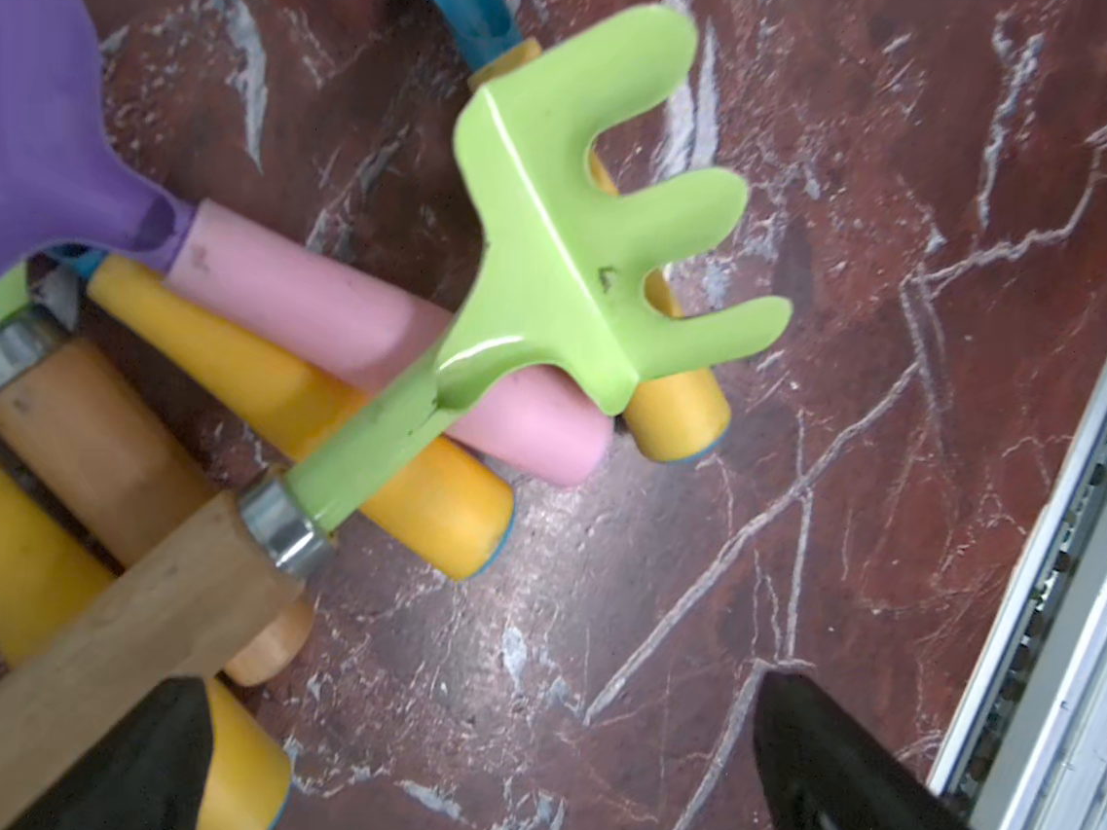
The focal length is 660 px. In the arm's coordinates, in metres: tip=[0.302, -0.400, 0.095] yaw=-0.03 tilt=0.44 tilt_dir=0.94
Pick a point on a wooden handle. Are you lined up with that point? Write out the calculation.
Wooden handle: at (181, 613)
Going straight down, the gripper lands at: (420, 544)
Gap right in the image ≈ -0.045 m
Gap up in the image ≈ 0.006 m, after correcting for the viewing angle (in raw pixels, the point is below the landing spot)
Image right, in the arm's axes = (cos(yaw), sin(yaw)) = (cos(-0.03), sin(-0.03)) = (1.000, -0.030)
Image up, in the arm's axes = (-sin(yaw), cos(yaw)) = (0.030, 1.000)
Move = gap right × image right + gap up × image up = -0.045 × (1.000, -0.030) + 0.006 × (0.030, 1.000) = (-0.045, 0.007) m
Target = tip + move = (0.302, -0.400) + (-0.045, 0.007) = (0.257, -0.393) m
Length of the move = √((-0.045)² + 0.007²) = 0.046 m
Lined up (within 0.02 m)? 0.046 ≥ 0.02, so no
